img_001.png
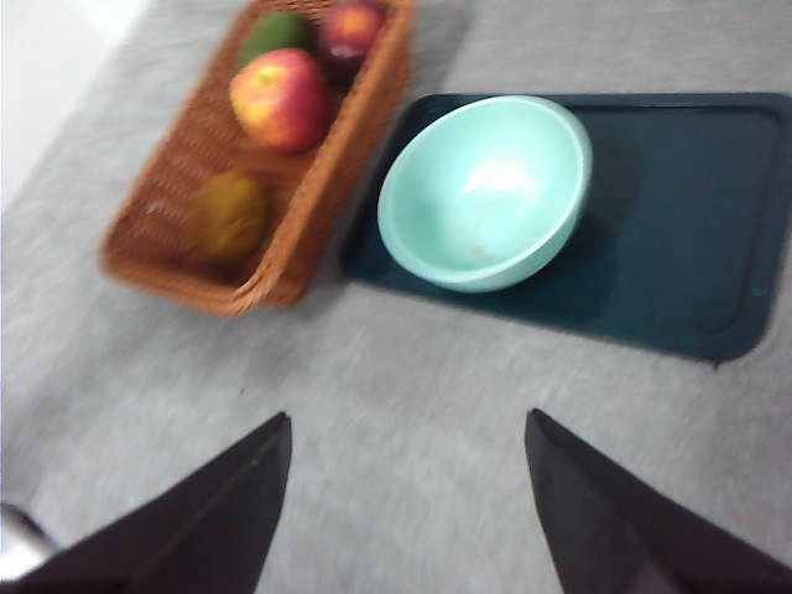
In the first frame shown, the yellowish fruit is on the left.
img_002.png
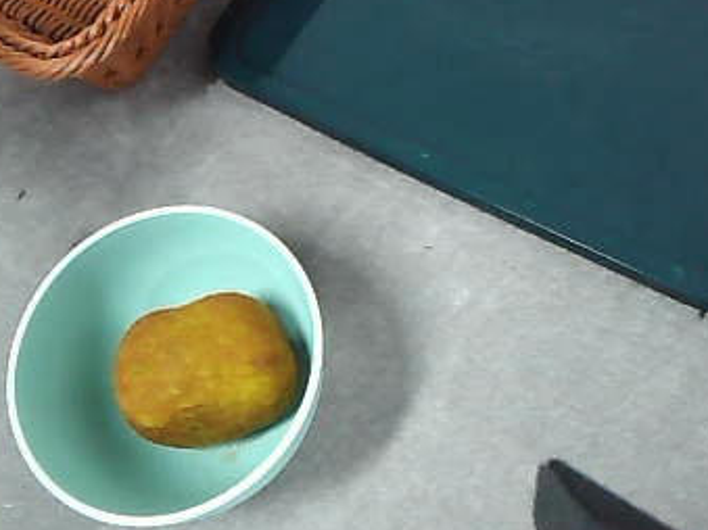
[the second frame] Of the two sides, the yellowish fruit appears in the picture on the left.
